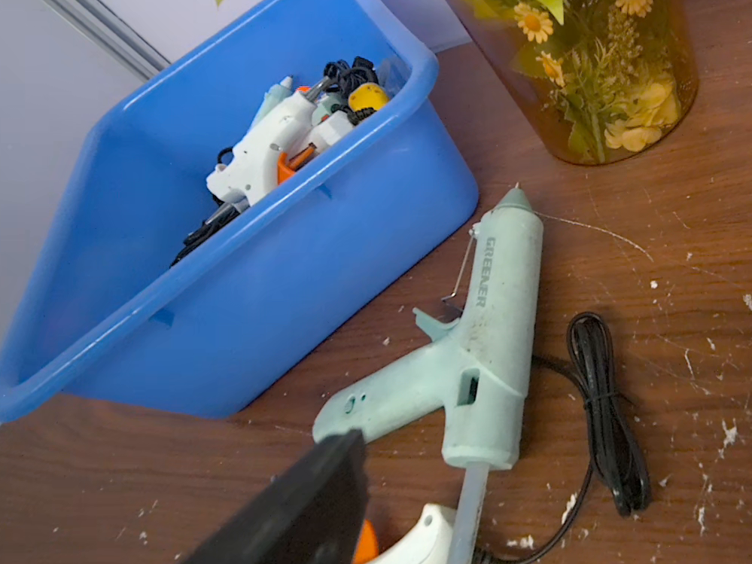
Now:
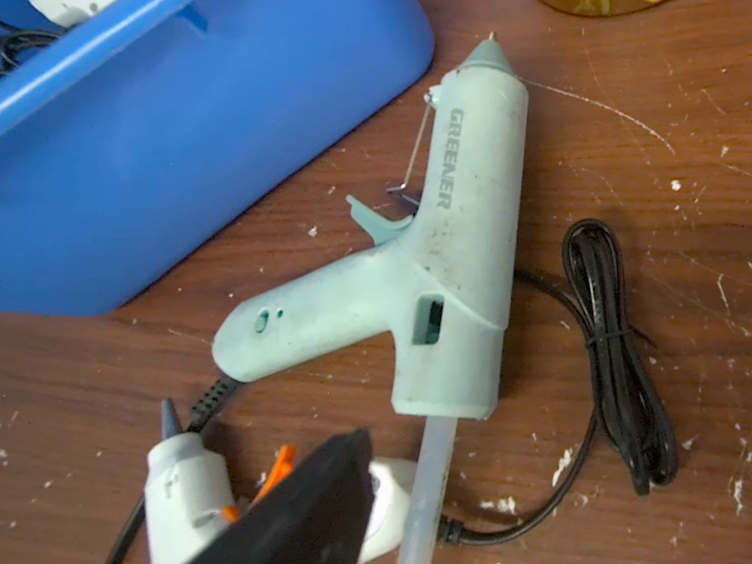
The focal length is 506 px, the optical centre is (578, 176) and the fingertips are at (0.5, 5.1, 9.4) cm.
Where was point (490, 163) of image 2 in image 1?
[513, 273]
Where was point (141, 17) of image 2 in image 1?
[297, 193]
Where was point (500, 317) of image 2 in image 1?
[520, 386]
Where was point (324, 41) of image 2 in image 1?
[403, 198]
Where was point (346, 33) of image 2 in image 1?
[418, 192]
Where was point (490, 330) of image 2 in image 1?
[513, 395]
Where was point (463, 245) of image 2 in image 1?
[493, 332]
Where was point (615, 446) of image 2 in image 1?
[606, 484]
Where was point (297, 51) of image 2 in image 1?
[385, 206]
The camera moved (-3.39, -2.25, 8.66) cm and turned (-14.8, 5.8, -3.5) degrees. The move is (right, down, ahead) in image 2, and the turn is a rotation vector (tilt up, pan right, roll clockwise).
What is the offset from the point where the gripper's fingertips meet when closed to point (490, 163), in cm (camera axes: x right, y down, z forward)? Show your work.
Same point in image 1: (513, 273)
Lens distortion: small
Corrected for the turn = (513, 273) rotated by (14.8, -5.8, 3.5) degrees = (459, 136)
Shift in x = 459 - 490 = -31 px
Pixels from centre = 459 - 578 = -119 px
Depth = (focal length * move right - pixels from centre * move ahead) / shift = (506 * (-3.39) - (-119) * 8.66) / (-31) = (-1715.34 - (-1030.54)) / (-31) = -684.8 / (-31) = 22.1 cm
Right of the camera = (x - centre x) * depth / focal length = (490 - 578) * 22.1 / 506 = -3.8 cm
Down from the camera = (y - centre y) * depth / focal length = (163 - 176) * 22.1 / 506 = -0.6 cm
From the fingertips = (right, down, depth) - fingertips = (-3.8, -0.6, 22.1) - (0.5, 5.1, 9.4) = (-4.3, -5.7, 12.7) cm
Would the fingertips close on that exact spot? no
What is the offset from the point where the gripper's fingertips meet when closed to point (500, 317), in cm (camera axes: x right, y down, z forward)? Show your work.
Same point in image 1: (520, 386)
Lens distortion: small, but non-square pixels can throw off triangulation
Estimated depth: about 20.6 cm
Right of the camera: about -3.2 cm
Down from the camera: about 5.3 cm
From the fingertips = (right, down, depth) - fingertips = (-3.2, 5.3, 20.6) - (0.5, 5.1, 9.4) = (-3.7, 0.2, 11.2) cm
Would the fingertips close on that exact spot? no
